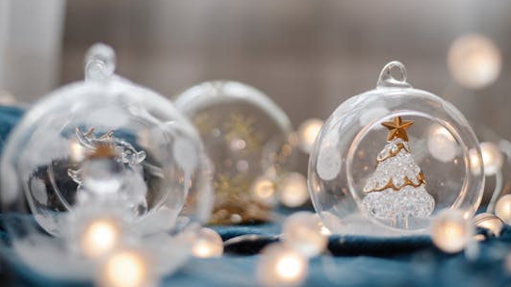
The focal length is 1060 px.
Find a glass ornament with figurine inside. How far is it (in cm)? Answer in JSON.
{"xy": [103, 175], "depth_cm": 39.8}
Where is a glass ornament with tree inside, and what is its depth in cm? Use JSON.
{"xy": [393, 162], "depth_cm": 47.5}
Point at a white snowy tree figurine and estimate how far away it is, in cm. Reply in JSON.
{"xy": [397, 180], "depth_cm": 47.1}
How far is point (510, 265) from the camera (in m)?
0.372
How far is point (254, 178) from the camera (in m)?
0.560
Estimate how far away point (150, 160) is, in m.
0.444
